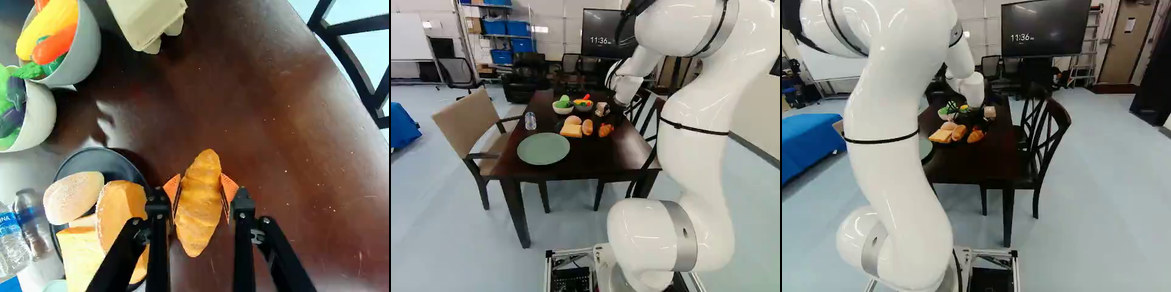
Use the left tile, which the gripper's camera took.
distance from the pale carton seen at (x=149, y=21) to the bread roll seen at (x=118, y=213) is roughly 0.253m
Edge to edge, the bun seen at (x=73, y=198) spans 0.068m.
